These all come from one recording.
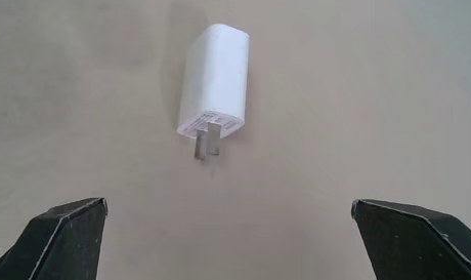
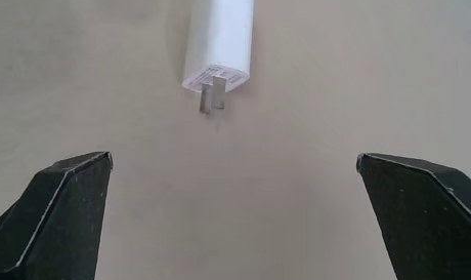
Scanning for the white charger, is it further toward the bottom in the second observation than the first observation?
no

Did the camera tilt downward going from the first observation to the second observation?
yes

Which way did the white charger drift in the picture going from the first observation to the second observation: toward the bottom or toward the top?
toward the top

